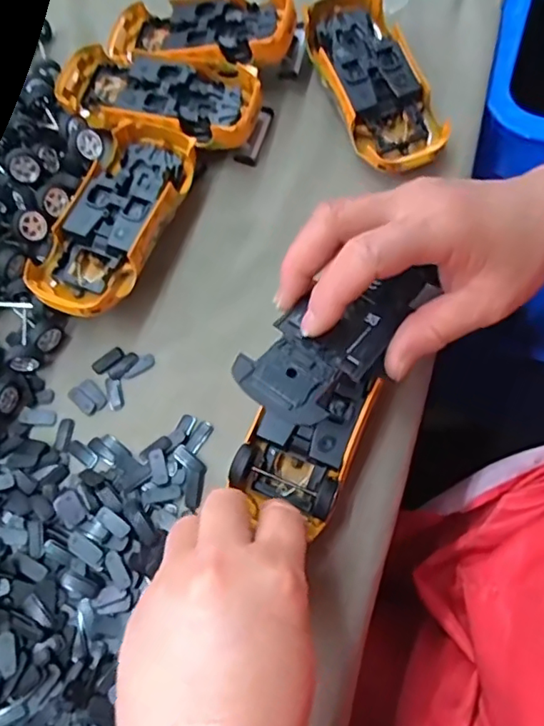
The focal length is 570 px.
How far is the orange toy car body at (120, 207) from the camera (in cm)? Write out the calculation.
Endpoints: (175, 130), (56, 311)
Actual span: about 12.9 cm
Span in pixels = sqrt((175 - 56)^2 + (311 - 130)^2) = 217 px
Distance from the camera = focal length * actual span / span in pixels = 570 * 12.9 / 217 = 33.9 cm
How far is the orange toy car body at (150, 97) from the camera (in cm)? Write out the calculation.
Endpoints: (56, 82), (260, 111)
Actual span: about 13.5 cm
Span in pixels = sqrt((260 - 56)^2 + (111 - 82)^2) = 206 px
Distance from the camera = focal length * actual span / span in pixels = 570 * 13.5 / 206 = 37.4 cm
